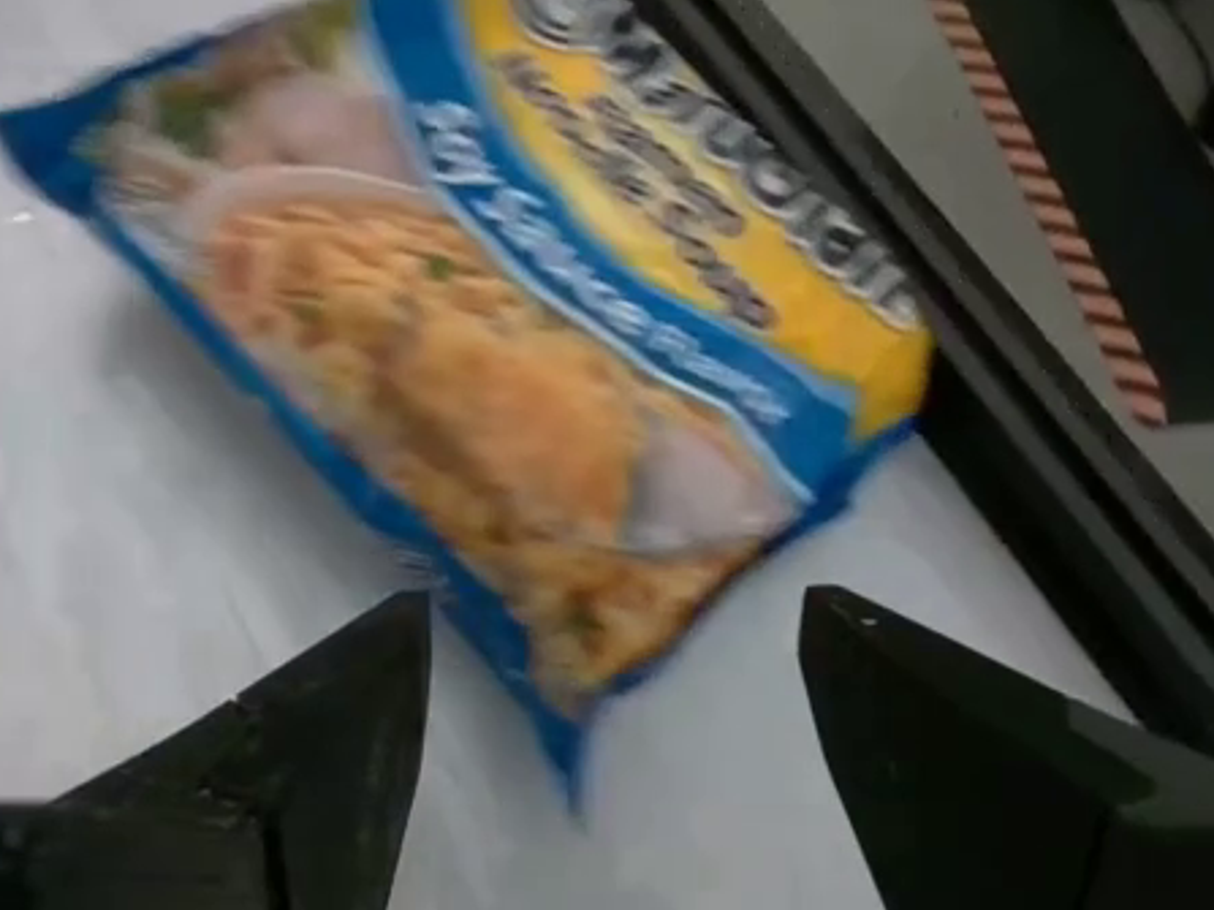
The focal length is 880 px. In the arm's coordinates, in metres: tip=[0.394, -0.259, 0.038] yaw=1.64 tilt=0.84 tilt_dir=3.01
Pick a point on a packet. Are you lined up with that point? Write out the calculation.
Packet: at (563, 321)
Going straight down, the gripper lands at: (583, 648)
Offset right in the image ~ -0.004 m
Offset up in the image ~ 0.049 m
Image right, in the arm's axes = (cos(yaw), sin(yaw)) = (cos(1.64), sin(1.64)) = (-0.069, 0.998)
Image up, in the arm's axes = (-sin(yaw), cos(yaw)) = (-0.998, -0.069)
Move = offset right * image right + offset up * image up = -0.004 * (-0.069, 0.998) + 0.049 * (-0.998, -0.069) = (-0.049, -0.007) m
Goal = tip + move = (0.394, -0.259) + (-0.049, -0.007) = (0.345, -0.266) m
Length of the move = sqrt((-0.049)**2 + (-0.007)**2) = 0.049 m
Lined up (within 0.02 m)? 0.049 >= 0.02, so no
